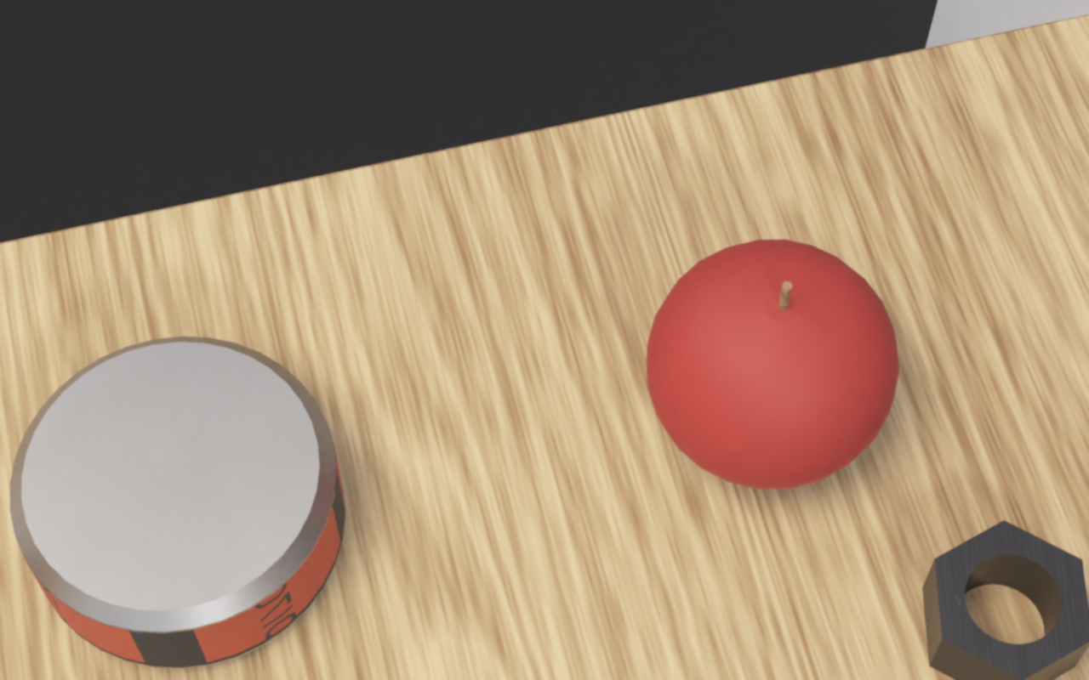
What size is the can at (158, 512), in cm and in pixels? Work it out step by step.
Physical size ≈ 8.4 cm
Edges: (34, 575), (329, 428)
Size in pixels = √((329 - 34)² + (575 - 428)²) = 330 px
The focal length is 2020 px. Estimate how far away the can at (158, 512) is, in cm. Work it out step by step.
Depth = focal length × physical size / size in pixels = 2020 × 8.4 / 330 = 51.4 cm
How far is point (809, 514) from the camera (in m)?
0.555
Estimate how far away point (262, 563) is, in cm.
51.0
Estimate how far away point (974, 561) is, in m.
0.526
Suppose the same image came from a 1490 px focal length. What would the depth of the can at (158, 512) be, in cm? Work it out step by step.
Depth = focal length × physical size / size in pixels = 1490 × 8.4 / 330 = 37.9 cm
